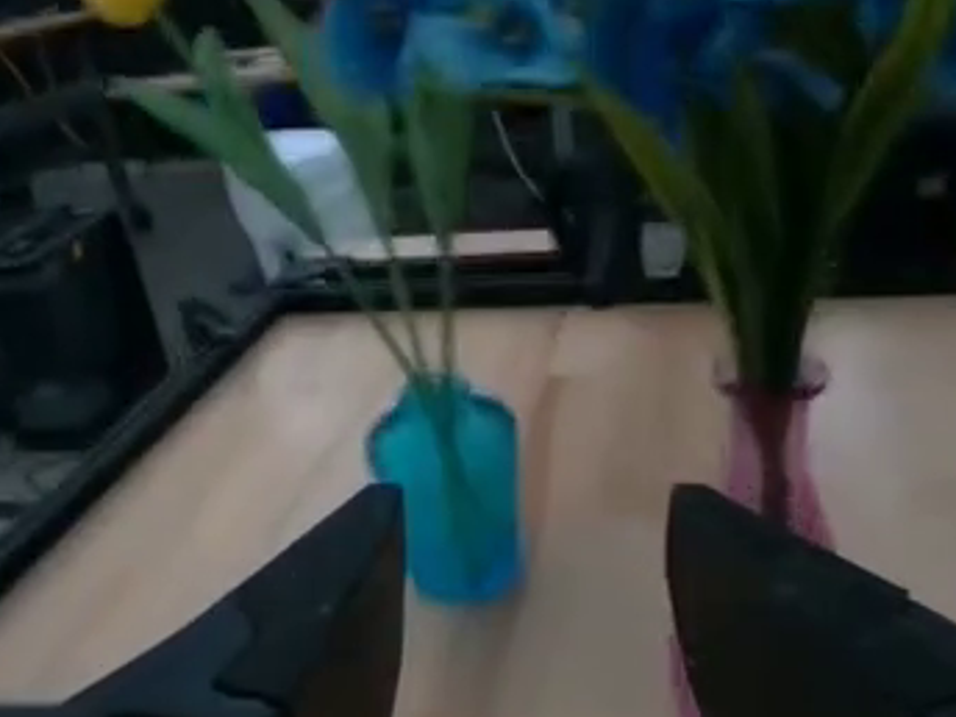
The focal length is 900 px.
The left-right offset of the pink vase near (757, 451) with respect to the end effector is 3.0 inches right.
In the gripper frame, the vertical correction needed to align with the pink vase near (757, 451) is 2.3 inches down.
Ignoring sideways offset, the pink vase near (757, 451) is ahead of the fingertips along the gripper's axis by 5.9 inches.
